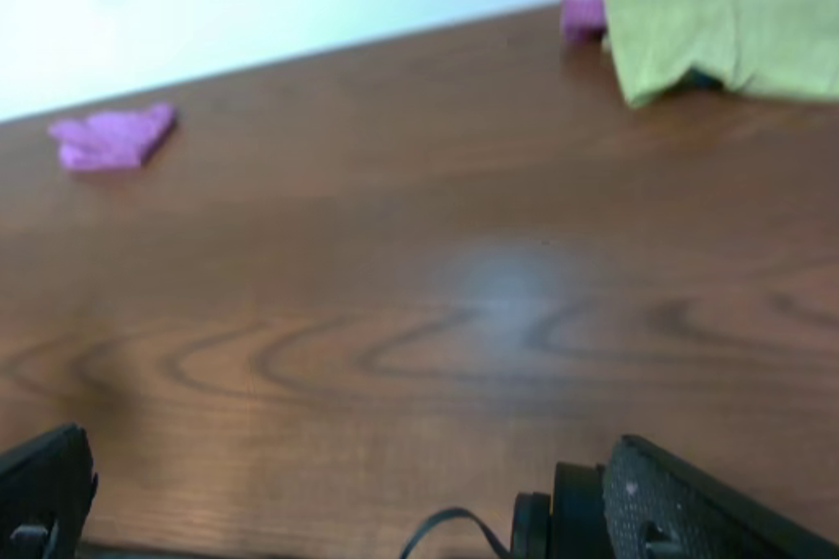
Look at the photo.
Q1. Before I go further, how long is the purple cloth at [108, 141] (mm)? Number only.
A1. 163

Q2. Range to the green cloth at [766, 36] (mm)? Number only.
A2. 513

